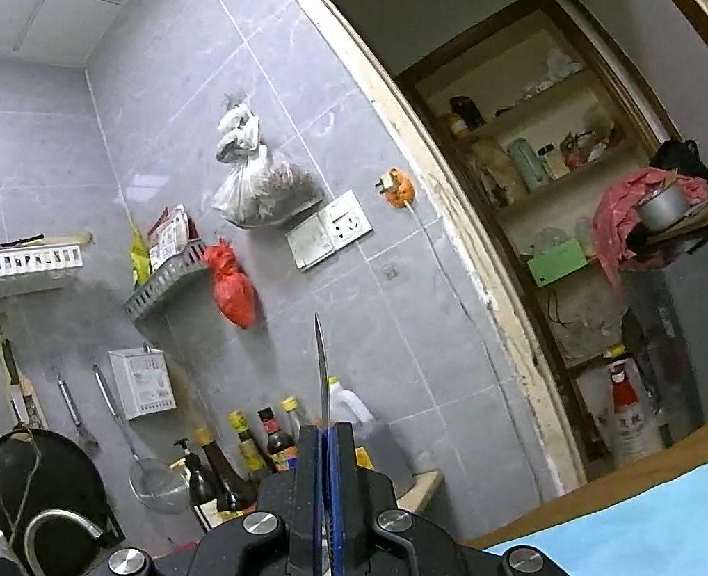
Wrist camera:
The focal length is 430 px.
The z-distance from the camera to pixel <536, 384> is 67.4 centimetres.
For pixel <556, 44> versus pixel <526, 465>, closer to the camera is pixel <526, 465>.
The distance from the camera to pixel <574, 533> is 33.9 centimetres.
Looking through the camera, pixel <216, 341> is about 97.2 centimetres away.
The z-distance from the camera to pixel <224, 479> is 73.9 centimetres.
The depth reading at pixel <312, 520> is 7.5 centimetres.
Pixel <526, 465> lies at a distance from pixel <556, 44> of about 193.0 centimetres.
